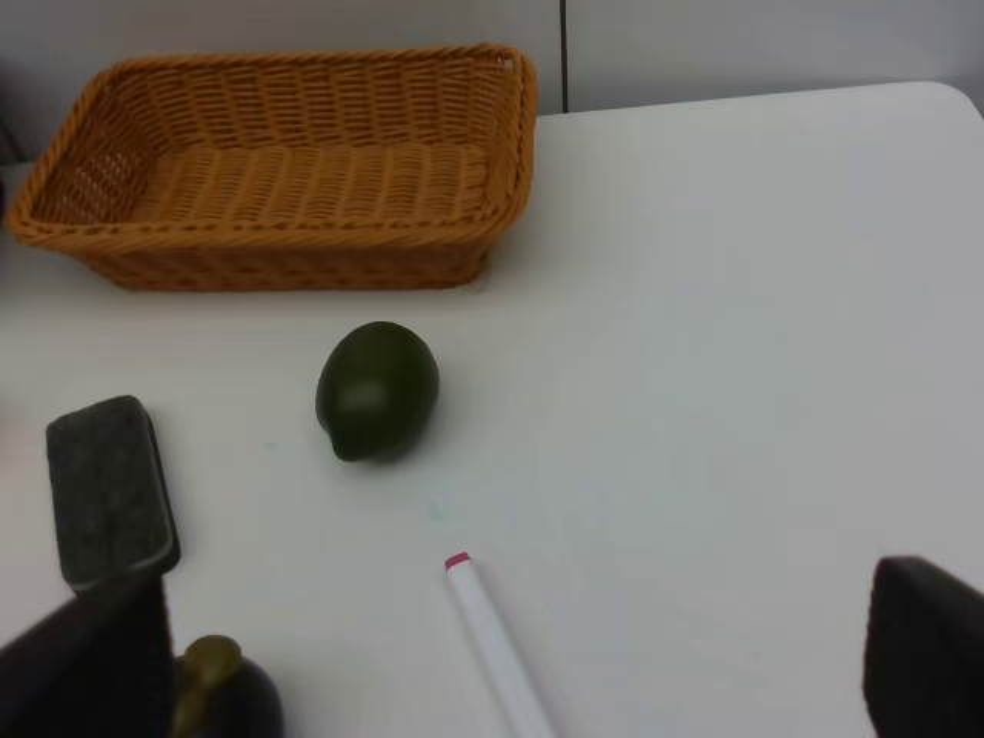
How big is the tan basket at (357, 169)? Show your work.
Actual size ≈ 29.5 cm
Opposite edges: (26, 181), (530, 163)
Apparent size = √((530 − 26)² + (181 − 163)²) = 504 px
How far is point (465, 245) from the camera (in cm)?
50.5
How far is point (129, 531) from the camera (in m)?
0.43
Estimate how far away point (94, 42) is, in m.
0.67
